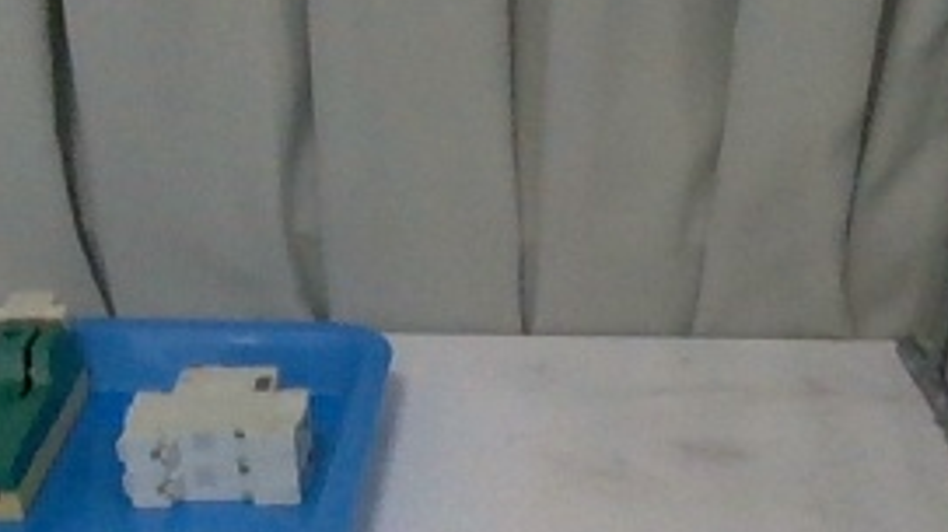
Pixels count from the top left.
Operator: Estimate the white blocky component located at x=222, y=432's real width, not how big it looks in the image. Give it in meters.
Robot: Something like 0.080 meters.
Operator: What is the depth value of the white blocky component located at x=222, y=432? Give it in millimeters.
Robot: Its depth is about 593 millimeters.
